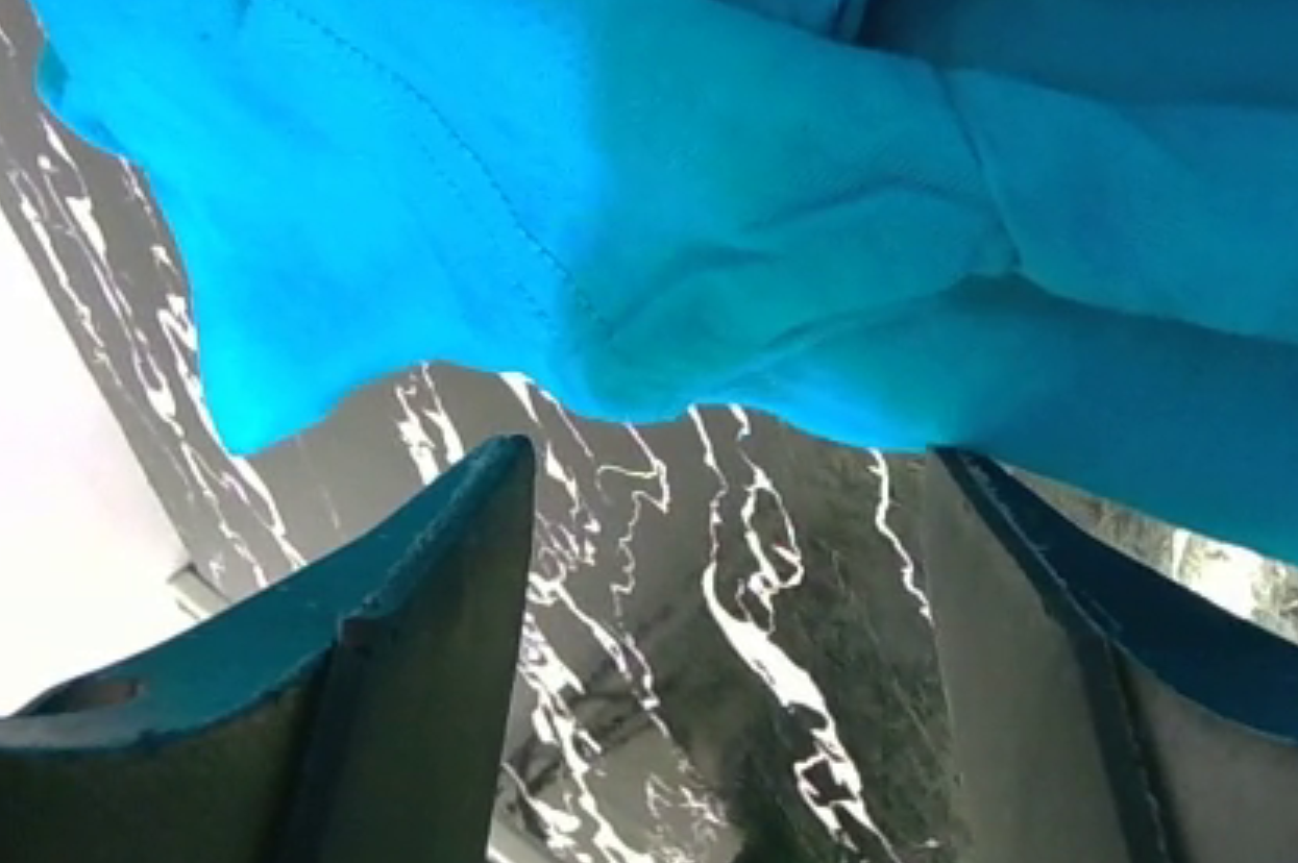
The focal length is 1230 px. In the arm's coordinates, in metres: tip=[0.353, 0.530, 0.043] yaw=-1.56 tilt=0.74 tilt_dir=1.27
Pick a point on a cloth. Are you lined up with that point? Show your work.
Cloth: at (1096, 17)
Spot straight below the gripper: (771, 429)
Error right in the picture ≈ 0.029 m
Error up in the picture ≈ 0.061 m
Picture right, in the arm's axes = (cos(yaw), sin(yaw)) = (cos(-1.56), sin(-1.56)) = (0.011, -1.000)
Picture up, in the arm's axes = (-sin(yaw), cos(yaw)) = (1.000, 0.011)
Move = error right * picture right + error up * picture up = 0.029 * (0.011, -1.000) + 0.061 * (1.000, 0.011) = (0.061, -0.028) m
Goal = tip + move = (0.353, 0.530) + (0.061, -0.028) = (0.414, 0.502) m
Distance to move = sqrt(0.061^2 + (-0.028)^2) = 0.067 m
Lined up (within 0.02 m)? 0.067 >= 0.02, so no
